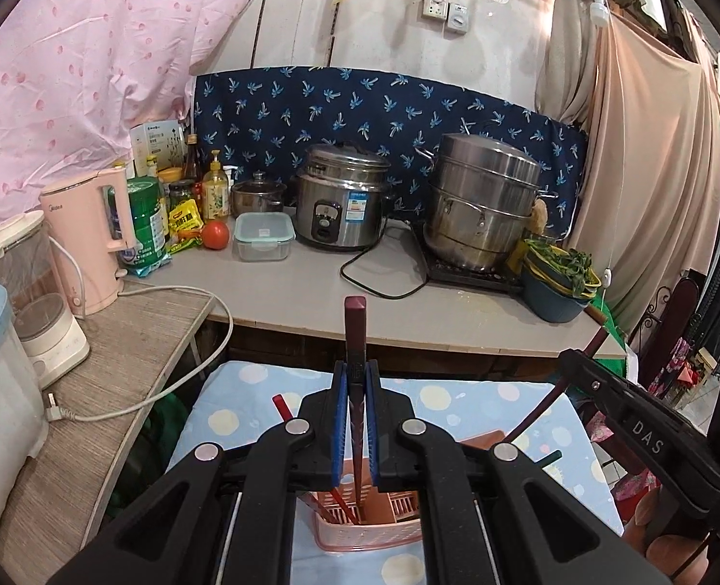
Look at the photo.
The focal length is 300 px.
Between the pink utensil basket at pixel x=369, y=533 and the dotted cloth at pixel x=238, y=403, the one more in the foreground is the pink utensil basket.
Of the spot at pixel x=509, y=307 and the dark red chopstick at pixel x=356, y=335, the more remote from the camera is the spot at pixel x=509, y=307.
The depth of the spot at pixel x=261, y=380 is 45 centimetres.
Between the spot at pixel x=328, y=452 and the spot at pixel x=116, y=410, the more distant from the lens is the spot at pixel x=116, y=410.
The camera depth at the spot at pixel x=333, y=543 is 22 centimetres.
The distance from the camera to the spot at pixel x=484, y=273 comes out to 72 centimetres.
